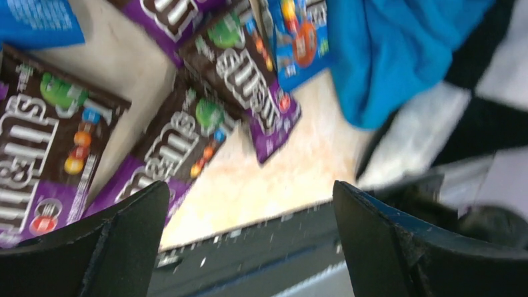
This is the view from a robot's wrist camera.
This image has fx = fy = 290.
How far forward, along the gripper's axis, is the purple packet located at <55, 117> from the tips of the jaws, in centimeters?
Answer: Around 3.0 centimeters.
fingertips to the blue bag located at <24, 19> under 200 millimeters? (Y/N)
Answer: Y.
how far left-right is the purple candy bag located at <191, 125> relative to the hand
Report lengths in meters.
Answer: 0.039 meters left.
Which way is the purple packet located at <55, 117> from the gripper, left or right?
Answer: Left.
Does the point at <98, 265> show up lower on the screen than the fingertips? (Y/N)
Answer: Y.
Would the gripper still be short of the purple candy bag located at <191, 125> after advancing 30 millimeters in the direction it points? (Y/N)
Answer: Y.
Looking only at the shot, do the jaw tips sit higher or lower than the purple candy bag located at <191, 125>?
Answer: Lower.
